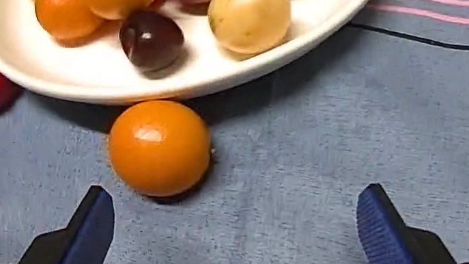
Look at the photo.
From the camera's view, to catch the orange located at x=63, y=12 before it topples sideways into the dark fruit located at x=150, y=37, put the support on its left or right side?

Right

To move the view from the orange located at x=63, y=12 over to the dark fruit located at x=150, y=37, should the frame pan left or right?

Right

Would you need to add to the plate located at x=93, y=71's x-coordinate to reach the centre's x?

Yes

